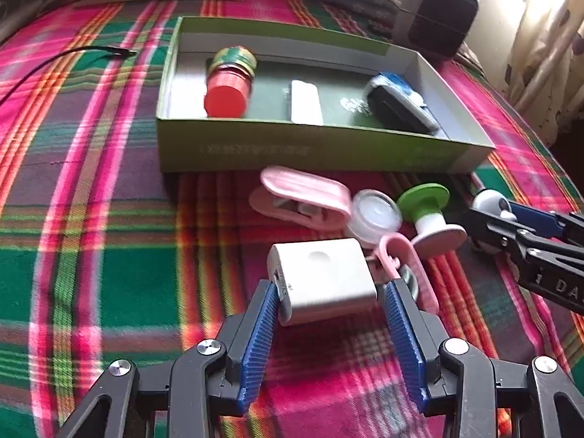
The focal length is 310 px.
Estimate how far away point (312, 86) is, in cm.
22.2
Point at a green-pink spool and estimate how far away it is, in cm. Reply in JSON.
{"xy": [429, 217], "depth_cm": 16.3}
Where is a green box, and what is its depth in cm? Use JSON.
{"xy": [322, 152], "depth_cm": 17.1}
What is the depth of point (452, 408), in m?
0.062
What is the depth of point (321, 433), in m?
0.099
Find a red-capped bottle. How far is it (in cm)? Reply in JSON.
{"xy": [229, 82], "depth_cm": 16.1}
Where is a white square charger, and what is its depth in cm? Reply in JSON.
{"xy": [322, 281], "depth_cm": 11.6}
